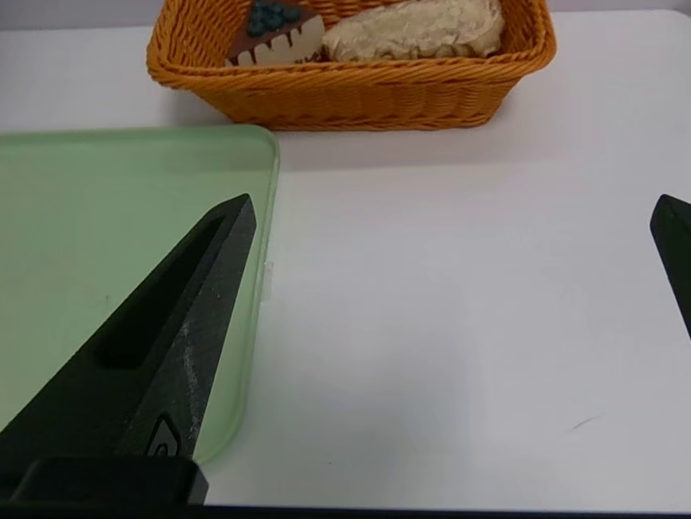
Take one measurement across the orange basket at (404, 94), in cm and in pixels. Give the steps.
Actual size ≈ 31.6 cm
Edges: (152, 37), (554, 37)
Size in the image = 554 - 152 = 402 px
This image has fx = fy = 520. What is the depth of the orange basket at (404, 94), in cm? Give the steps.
Depth = focal length · actual size / size in the image = 520 · 31.6 / 402 = 40.9 cm
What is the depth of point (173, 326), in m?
0.086
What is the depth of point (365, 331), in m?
0.338
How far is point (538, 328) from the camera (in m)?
0.340
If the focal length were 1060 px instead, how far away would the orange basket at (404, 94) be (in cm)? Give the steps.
Depth = focal length · actual size / size in the image = 1060 · 31.6 / 402 = 83.3 cm
